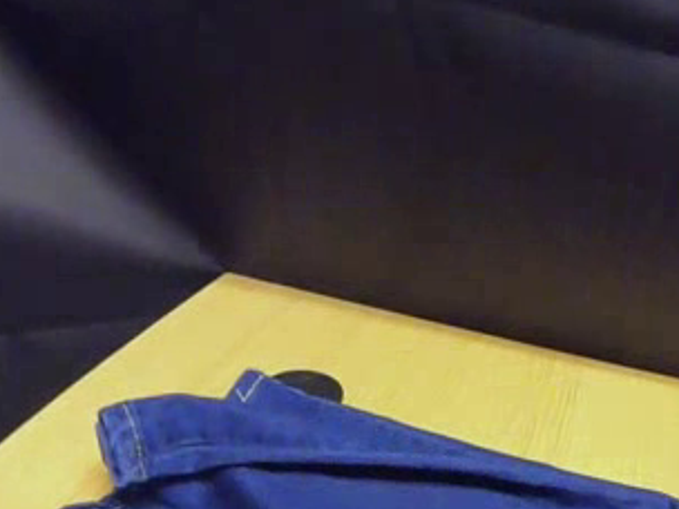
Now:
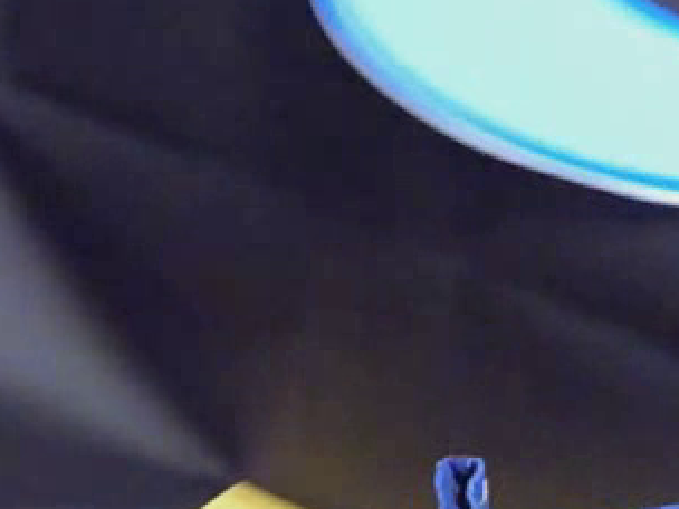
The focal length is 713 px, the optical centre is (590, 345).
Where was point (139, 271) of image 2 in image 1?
[134, 65]
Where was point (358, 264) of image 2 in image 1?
[307, 11]
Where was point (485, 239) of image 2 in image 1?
out of view
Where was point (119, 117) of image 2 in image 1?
out of view
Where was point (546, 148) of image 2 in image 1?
out of view
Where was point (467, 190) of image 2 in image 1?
out of view
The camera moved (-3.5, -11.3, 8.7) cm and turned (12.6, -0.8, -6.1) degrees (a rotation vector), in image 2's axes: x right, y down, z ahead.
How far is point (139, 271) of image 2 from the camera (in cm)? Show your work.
In image 1: (134, 65)
Lens distortion: too large to triangulate
Depth by eye ~ 34.1 cm
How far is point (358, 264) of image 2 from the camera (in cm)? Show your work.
In image 1: (307, 11)
Lens distortion: too large to triangulate
Depth by eye ~ 30.7 cm
